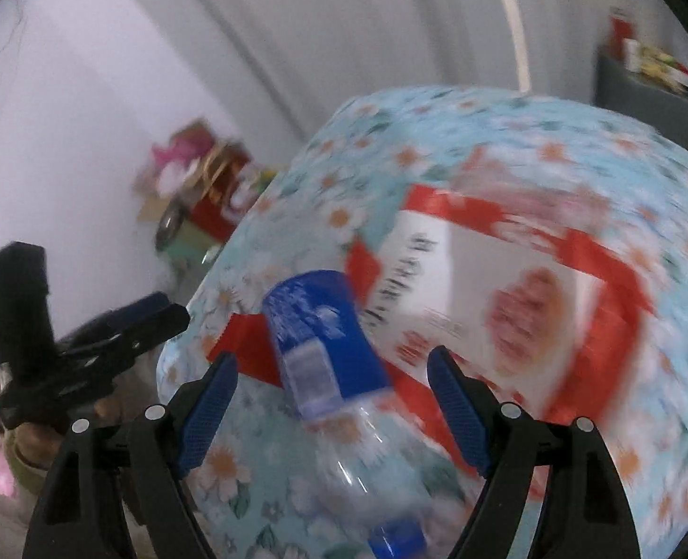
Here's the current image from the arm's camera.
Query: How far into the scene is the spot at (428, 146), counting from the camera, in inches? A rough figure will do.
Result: About 9 in.
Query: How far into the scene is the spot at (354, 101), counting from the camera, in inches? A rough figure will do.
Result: About 12 in.
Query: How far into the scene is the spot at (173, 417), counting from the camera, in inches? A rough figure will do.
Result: About 3 in.
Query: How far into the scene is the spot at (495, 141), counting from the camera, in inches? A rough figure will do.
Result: About 8 in.
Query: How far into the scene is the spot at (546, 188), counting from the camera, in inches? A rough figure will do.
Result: About 6 in.
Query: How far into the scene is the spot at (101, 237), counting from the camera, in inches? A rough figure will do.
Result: About 39 in.
